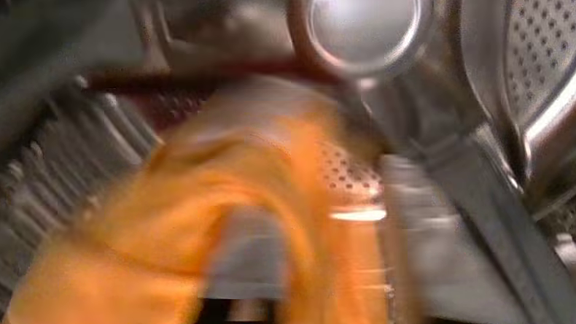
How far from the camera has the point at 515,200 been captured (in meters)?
0.490

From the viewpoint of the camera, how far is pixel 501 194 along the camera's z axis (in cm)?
48.9

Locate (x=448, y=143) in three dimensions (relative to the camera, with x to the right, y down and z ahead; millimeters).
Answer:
(179, -20, 521)

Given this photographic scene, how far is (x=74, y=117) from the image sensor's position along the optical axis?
0.477 metres

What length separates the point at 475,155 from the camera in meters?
0.510

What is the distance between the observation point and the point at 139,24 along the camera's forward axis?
0.460 meters

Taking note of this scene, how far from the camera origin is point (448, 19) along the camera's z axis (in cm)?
48.0

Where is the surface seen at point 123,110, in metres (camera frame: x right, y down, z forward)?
(-0.167, -0.052, 0.484)

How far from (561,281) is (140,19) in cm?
46.3

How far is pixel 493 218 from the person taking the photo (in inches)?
18.26

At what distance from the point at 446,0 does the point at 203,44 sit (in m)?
0.244

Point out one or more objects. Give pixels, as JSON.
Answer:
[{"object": "yellow-orange garment", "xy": [130, 276]}]

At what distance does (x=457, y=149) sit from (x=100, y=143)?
1.247 ft

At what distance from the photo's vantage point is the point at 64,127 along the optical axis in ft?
1.554
